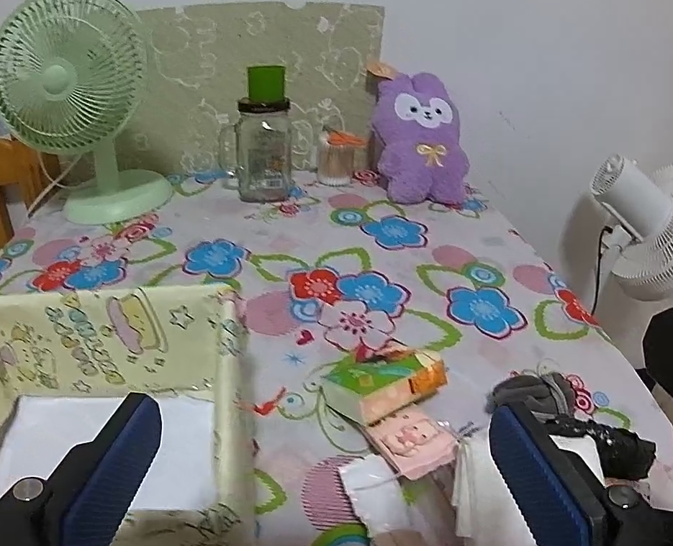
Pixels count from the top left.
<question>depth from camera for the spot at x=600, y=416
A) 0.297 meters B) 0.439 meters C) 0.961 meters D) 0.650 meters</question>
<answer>A</answer>
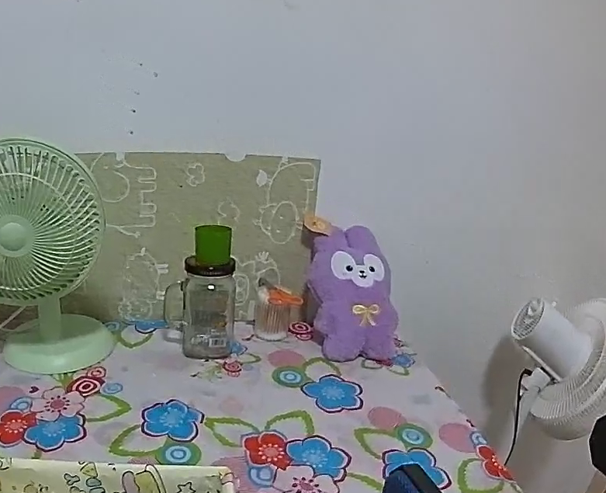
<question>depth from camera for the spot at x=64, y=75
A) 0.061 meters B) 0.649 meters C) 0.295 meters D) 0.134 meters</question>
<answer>B</answer>
